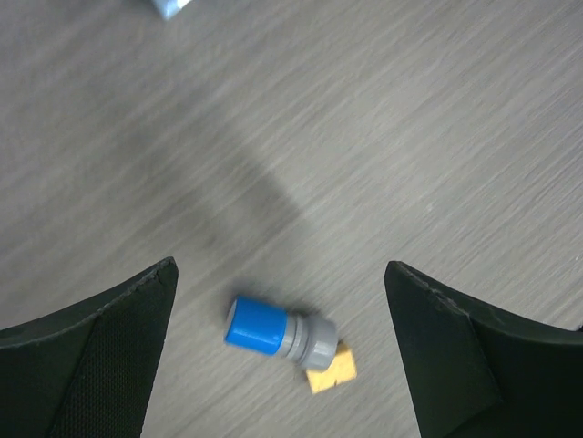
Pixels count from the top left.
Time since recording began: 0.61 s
- For this image, is the camera closer to the table seen at (x=410, y=137) or not, when compared with pixel (x=553, y=290)? Yes or no?
= Yes.
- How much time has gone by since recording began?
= 0.61 s
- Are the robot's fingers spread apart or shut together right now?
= The gripper is open, with a wide gap between its two fingers.
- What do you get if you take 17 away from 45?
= 28
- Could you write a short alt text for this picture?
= A robot gripper's black fingers hover above a wood-grain surface with a blue and gray cylindrical object and a small yellow block.
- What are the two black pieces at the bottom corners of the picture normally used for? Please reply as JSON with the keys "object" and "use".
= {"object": "gripper fingers", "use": "grasping and holding objects"}
- Which sits closer to the camera, pixel (x=88, y=391) or pixel (x=186, y=281), in this frame?
= pixel (x=88, y=391)
